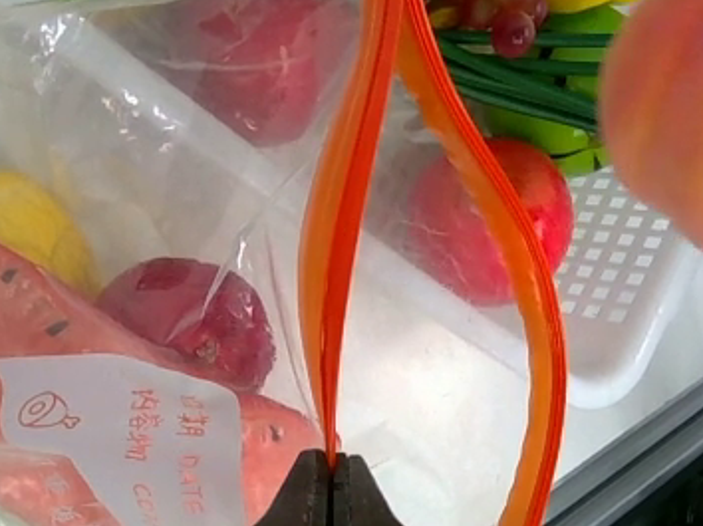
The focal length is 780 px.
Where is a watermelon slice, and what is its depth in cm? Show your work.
Pixel: (80, 427)
Endpoints: (13, 515), (119, 327)
Span in pixels = sqrt((119 - 13)^2 + (515 - 327)^2) = 216 px
Physical span: about 6.1 cm
Distance from the camera = focal length * physical span / span in pixels = 780 * 6.1 / 216 = 22.0 cm
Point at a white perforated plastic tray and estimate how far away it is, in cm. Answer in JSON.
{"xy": [628, 268], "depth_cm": 37.9}
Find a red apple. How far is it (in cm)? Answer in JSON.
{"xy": [451, 245], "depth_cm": 33.6}
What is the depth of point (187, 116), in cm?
25.3
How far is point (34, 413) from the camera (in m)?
0.207
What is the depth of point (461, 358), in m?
0.436
